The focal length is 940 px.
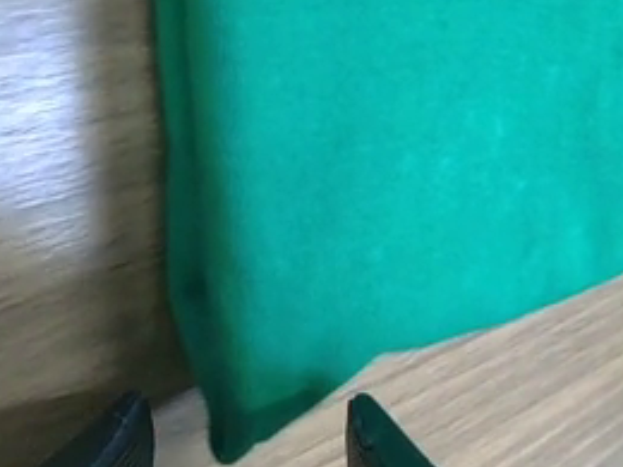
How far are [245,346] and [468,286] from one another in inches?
1.95

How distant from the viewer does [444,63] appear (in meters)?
0.153

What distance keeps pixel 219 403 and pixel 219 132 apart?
4.3 cm

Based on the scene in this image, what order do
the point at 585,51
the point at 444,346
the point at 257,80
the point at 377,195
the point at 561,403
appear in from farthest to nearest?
the point at 561,403 → the point at 444,346 → the point at 585,51 → the point at 377,195 → the point at 257,80

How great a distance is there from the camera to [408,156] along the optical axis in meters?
0.153

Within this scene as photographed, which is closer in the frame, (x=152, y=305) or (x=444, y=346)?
(x=152, y=305)

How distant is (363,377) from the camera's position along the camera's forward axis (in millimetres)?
186

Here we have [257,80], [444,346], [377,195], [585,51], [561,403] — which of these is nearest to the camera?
[257,80]

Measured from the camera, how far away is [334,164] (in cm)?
14.4

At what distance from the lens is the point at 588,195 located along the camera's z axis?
0.188 meters

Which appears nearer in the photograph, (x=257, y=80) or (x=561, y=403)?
(x=257, y=80)

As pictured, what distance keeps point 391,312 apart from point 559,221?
46 millimetres

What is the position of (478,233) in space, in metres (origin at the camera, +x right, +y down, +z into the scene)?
(0.030, 0.000, 0.170)

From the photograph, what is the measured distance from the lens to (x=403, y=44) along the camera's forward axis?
0.146 metres

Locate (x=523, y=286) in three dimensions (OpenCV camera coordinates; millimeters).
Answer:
(41, 10, 183)

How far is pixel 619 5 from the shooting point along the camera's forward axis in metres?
0.179

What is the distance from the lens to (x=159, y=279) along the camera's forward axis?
5.71 inches

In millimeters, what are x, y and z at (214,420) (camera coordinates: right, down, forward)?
(-15, 29, 146)

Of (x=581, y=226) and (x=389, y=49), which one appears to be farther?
(x=581, y=226)

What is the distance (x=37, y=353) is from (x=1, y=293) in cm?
1.2

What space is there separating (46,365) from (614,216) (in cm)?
12.1

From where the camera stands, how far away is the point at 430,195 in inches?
6.27

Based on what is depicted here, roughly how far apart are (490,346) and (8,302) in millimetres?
119
